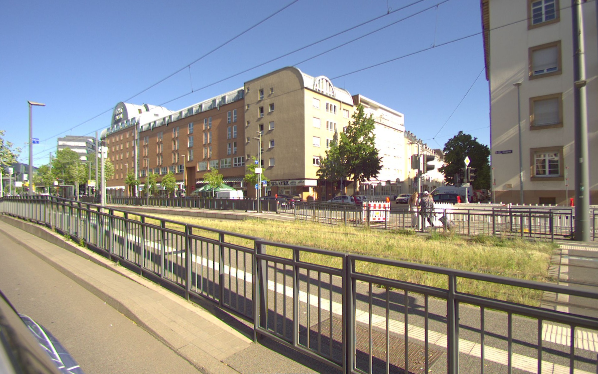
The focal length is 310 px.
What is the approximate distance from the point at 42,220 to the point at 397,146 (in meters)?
67.4

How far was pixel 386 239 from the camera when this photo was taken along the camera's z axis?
10075mm

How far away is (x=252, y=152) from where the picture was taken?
5017cm

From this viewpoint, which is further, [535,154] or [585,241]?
[535,154]

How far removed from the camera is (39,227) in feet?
32.5

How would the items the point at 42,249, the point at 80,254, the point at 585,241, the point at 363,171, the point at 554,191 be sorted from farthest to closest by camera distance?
the point at 363,171 > the point at 554,191 > the point at 585,241 > the point at 42,249 > the point at 80,254

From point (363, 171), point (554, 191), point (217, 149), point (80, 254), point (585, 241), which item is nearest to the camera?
point (80, 254)

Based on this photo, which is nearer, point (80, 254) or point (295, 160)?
point (80, 254)

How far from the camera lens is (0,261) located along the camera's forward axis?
685cm

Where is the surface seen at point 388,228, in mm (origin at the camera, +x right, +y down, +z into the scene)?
(4080, 1782, 13475)

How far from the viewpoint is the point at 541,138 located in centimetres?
1938

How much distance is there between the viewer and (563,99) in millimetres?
18724

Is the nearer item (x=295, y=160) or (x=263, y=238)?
(x=263, y=238)

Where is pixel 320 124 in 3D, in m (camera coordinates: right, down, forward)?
(3.81, -8.78, 45.65)

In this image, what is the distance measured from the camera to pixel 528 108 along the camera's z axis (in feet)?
65.1

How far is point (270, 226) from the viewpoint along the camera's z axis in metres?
13.7

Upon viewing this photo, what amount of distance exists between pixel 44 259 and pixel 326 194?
144 feet

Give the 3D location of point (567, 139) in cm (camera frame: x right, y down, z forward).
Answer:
(1632, -272, 1854)

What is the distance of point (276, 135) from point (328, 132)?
7.85 meters

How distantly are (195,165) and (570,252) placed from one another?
202ft

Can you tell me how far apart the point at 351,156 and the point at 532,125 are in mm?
24849

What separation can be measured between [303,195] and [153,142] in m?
48.7

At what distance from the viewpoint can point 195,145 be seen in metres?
63.0
